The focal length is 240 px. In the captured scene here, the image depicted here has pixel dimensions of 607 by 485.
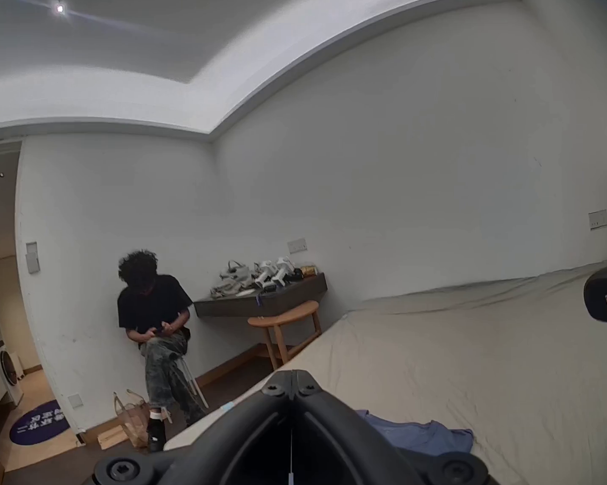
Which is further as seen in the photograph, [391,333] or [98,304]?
[98,304]

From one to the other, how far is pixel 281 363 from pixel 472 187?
5.745ft

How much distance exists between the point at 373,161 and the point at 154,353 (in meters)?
1.754

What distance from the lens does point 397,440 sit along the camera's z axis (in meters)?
0.379

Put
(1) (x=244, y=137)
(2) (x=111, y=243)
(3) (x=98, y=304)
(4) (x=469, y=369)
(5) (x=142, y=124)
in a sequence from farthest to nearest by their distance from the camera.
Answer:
(1) (x=244, y=137), (5) (x=142, y=124), (2) (x=111, y=243), (3) (x=98, y=304), (4) (x=469, y=369)

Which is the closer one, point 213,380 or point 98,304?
point 98,304

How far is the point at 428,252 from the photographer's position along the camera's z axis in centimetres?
138.4

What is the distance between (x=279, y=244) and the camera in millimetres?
2041

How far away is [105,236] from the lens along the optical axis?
1.404 meters

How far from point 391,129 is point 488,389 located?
1495 mm

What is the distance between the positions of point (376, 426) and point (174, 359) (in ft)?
3.841

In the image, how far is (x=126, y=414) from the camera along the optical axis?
0.928 meters

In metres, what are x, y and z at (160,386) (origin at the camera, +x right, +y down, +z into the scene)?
(-0.751, 0.737, 0.954)

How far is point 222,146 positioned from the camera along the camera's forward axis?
2331 millimetres

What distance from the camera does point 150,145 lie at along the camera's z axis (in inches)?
72.31

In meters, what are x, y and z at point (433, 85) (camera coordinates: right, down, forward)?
(0.836, -1.031, 1.208)

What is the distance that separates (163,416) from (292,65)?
99.62 inches

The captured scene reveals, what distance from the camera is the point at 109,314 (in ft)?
4.237

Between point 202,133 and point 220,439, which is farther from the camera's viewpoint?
point 202,133

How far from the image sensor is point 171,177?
195.7cm

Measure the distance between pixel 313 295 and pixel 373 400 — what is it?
44.17 inches

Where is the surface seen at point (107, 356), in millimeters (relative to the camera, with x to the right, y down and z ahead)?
(-1379, 771, 1183)

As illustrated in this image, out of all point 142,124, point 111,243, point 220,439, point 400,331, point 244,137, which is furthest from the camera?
point 244,137
